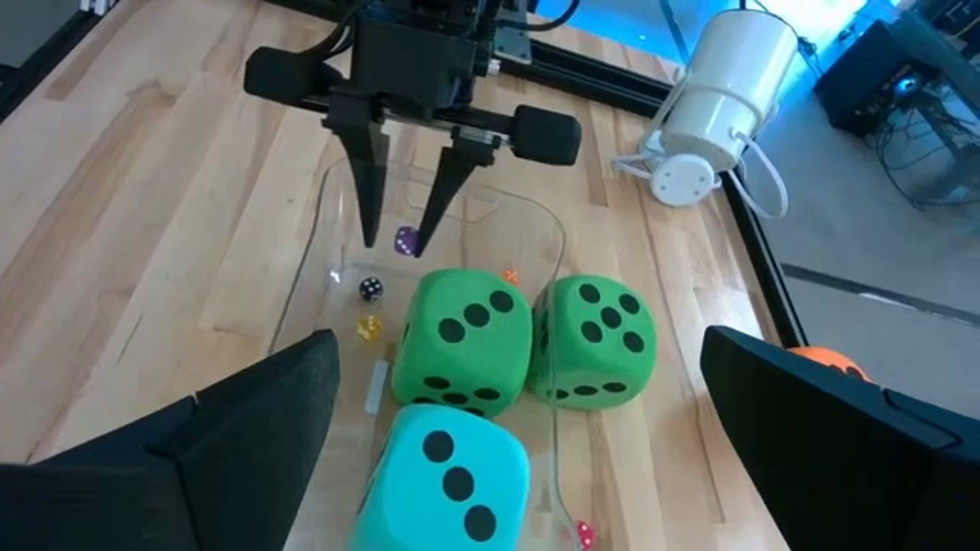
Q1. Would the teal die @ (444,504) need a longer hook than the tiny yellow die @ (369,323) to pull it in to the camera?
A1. No.

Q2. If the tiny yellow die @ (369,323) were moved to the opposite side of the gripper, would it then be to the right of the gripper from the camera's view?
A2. Yes.

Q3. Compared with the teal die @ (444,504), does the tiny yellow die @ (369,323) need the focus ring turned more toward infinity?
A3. Yes.

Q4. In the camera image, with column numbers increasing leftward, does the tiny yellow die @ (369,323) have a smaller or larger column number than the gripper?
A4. Larger.

